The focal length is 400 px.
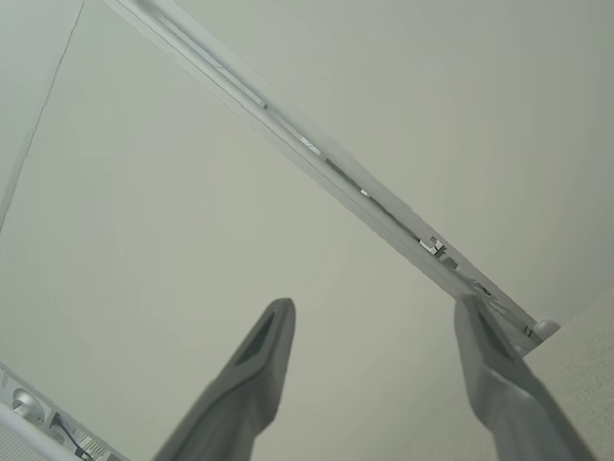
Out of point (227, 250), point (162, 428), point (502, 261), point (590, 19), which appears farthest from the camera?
point (162, 428)

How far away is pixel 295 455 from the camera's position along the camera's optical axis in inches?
35.29

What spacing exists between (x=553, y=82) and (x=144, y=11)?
0.661 m

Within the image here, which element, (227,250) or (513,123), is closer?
(513,123)

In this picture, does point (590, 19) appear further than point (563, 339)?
Yes

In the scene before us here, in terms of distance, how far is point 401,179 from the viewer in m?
0.660

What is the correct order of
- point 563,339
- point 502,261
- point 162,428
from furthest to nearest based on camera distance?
point 162,428
point 502,261
point 563,339

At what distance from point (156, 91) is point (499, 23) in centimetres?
57.6

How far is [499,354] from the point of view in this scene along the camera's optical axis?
0.076 meters

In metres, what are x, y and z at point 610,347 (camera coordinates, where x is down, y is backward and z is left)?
(0.102, -0.304, -0.262)

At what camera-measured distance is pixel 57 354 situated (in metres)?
1.031

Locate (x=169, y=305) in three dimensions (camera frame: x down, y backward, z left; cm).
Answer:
(15.9, -88.2, 28.5)

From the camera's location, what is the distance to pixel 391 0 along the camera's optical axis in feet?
1.934

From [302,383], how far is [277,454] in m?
0.219

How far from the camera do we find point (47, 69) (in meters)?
0.798

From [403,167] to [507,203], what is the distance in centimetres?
18.1

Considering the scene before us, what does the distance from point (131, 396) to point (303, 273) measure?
564mm

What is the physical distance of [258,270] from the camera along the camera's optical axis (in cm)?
79.2

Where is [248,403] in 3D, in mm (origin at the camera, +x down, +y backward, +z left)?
(33, -78, 11)

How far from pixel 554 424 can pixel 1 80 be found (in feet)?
3.455

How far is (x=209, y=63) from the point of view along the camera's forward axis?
2.319ft

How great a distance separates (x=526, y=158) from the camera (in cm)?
58.0

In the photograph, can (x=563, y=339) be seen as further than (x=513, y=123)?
No
